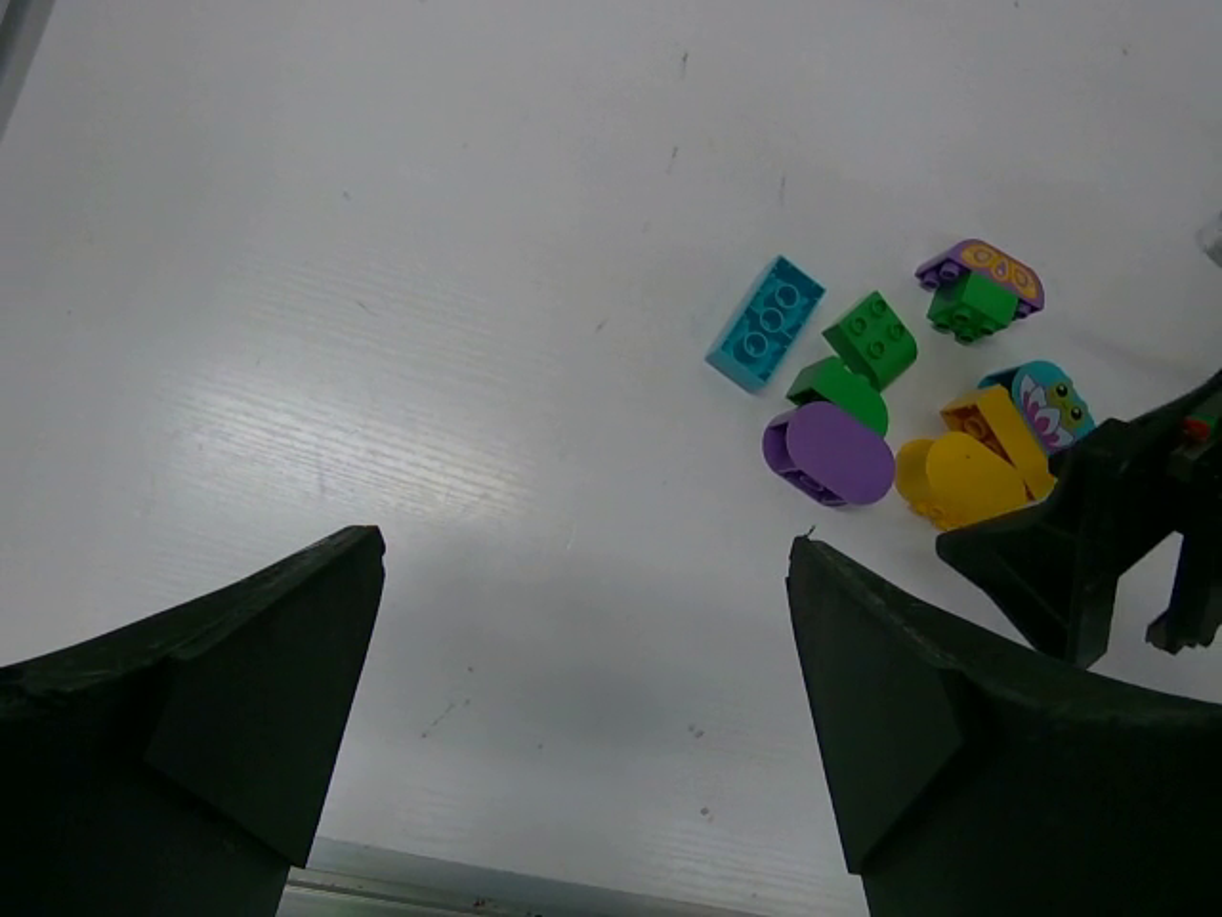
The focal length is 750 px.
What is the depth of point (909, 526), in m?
0.412
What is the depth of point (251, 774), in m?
0.099
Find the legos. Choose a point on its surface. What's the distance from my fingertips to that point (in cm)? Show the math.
Where the fingertips would meet: pixel (580, 549), depth ~ 14.9 cm
Legos: pixel (841, 392), depth ~ 37.7 cm
Forward = object depth - fingertip depth = 37.7 - 14.9 = 22.8 cm
Right of the fingertips ~ 12.2 cm
Down from the fingertips ~ -5.3 cm
Straight-line distance = sqrt(forward**2 + right**2 + down**2) = sqrt(22.8**2 + 12.2**2 + (-5.3)**2) = 26.4 cm
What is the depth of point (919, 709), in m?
0.085
